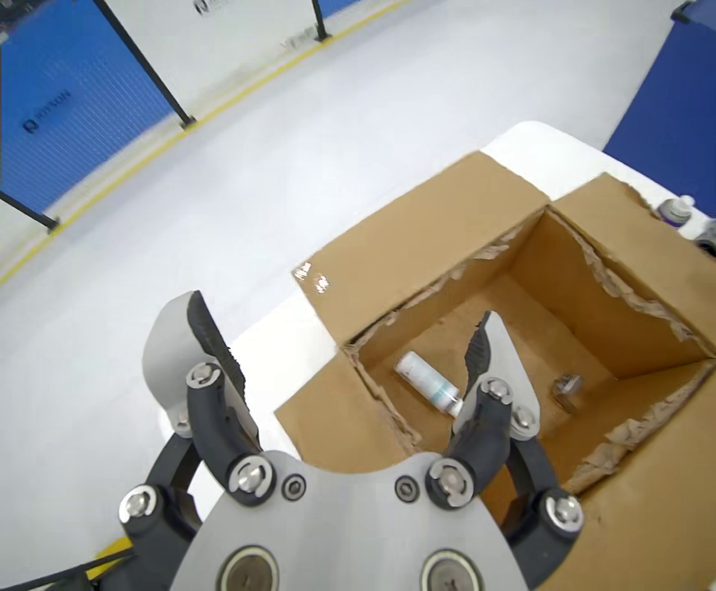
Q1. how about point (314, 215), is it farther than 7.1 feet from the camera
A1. No.

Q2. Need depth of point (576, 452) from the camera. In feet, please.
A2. Somewhere near 0.8 feet.

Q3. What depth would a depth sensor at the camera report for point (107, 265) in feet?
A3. 5.7 feet, roughly.

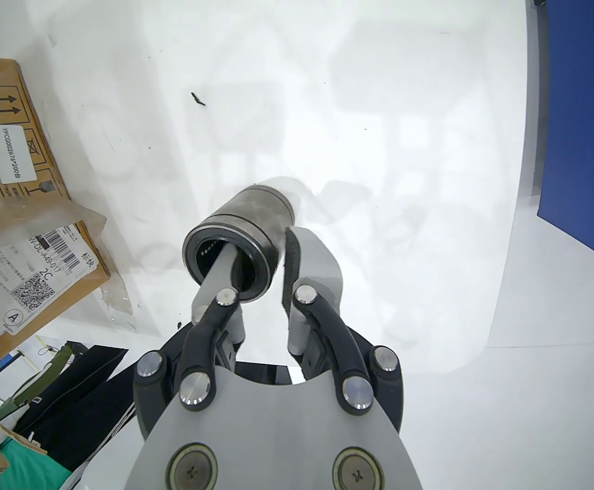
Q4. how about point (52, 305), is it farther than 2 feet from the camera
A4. No.

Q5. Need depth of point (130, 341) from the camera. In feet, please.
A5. Somewhere near 1.1 feet.

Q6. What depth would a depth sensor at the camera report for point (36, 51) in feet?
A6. 0.6 feet, roughly.

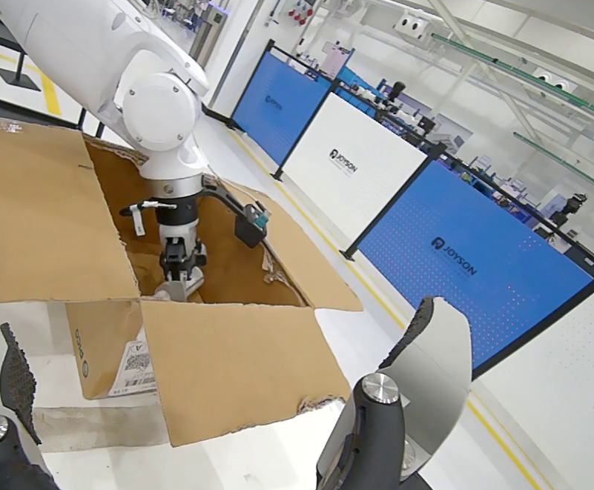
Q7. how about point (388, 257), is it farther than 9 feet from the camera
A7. Yes.

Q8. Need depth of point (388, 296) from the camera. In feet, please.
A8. Somewhere near 11.0 feet.

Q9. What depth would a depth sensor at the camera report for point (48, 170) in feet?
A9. 1.1 feet, roughly.

